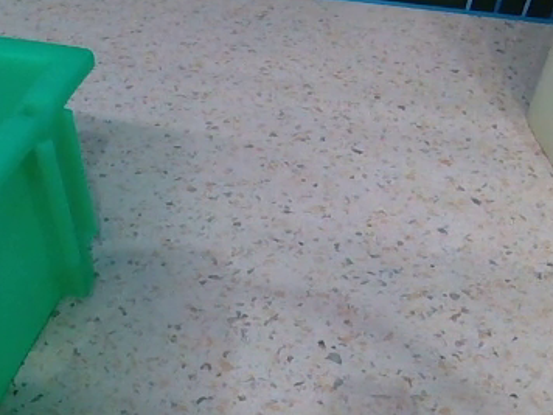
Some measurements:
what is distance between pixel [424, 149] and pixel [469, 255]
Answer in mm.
about 68 mm
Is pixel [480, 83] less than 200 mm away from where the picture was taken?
no
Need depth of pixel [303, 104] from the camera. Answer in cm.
about 31.8 cm
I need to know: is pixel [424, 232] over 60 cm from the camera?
no
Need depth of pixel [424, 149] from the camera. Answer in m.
about 0.295 m
